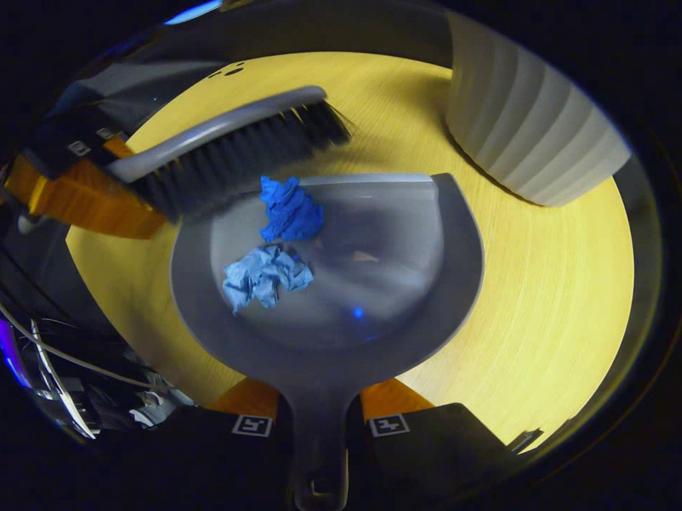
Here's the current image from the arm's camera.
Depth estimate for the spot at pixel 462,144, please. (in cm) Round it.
17 cm

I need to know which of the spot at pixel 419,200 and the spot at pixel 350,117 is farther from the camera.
the spot at pixel 350,117

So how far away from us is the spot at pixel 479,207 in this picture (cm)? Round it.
17 cm

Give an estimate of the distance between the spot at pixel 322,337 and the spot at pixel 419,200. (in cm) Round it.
13 cm

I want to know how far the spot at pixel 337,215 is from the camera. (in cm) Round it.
16 cm

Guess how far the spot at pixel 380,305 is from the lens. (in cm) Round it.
15 cm

